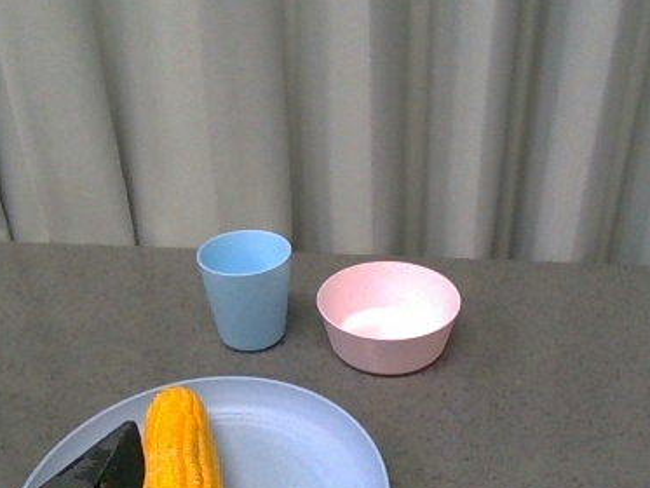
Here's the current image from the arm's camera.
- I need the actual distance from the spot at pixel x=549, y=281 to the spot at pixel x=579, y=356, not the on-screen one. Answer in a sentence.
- My estimate is 13.2 centimetres.
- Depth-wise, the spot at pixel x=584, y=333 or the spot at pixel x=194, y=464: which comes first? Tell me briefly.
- Should be the spot at pixel x=194, y=464.
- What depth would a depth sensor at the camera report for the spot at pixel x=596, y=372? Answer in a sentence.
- It's 55.3 centimetres away.
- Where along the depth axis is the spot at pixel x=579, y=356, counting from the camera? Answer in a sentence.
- The depth is 57.1 centimetres.
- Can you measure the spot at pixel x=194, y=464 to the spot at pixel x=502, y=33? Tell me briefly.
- Approximately 46.2 centimetres.
